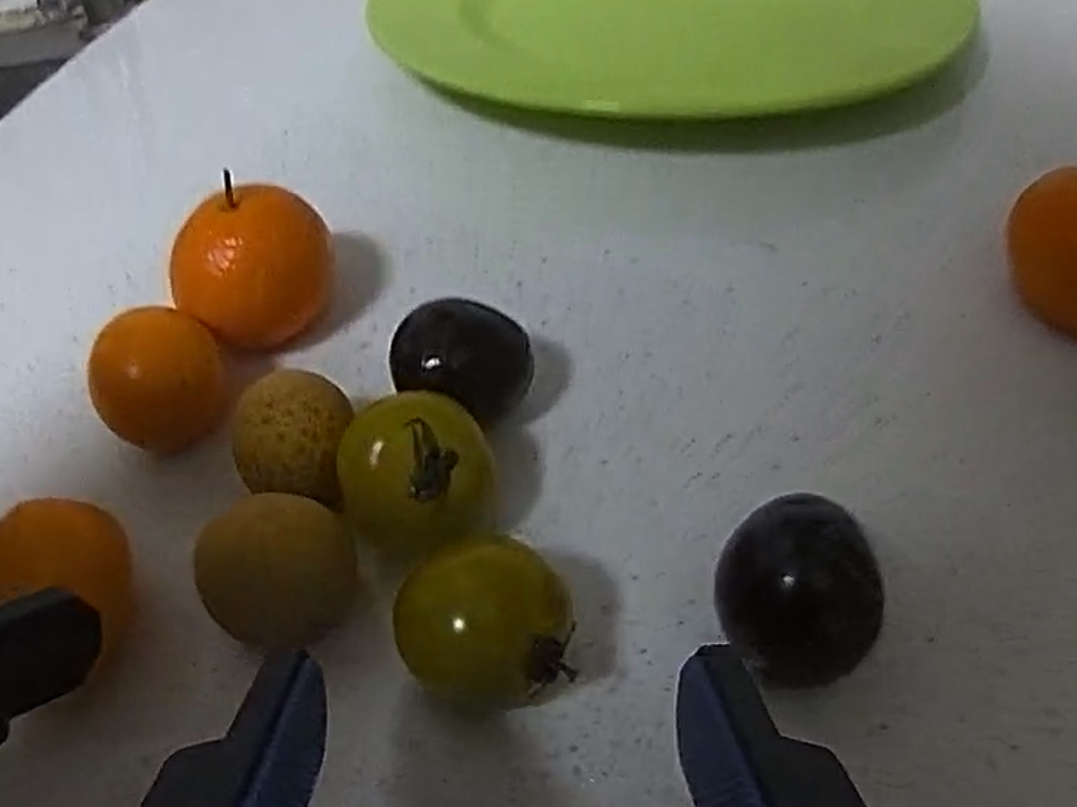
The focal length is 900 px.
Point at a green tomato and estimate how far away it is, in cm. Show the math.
Pixel: (483, 617)
Endpoints: (393, 620), (572, 620)
Span in the image = 572 - 393 = 179 px
Actual span ≈ 2.8 cm
Distance from the camera = focal length * actual span / span in the image = 900 * 2.8 / 179 = 14.1 cm
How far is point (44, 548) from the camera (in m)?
0.14
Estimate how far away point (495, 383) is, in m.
0.17
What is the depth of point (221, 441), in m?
0.19
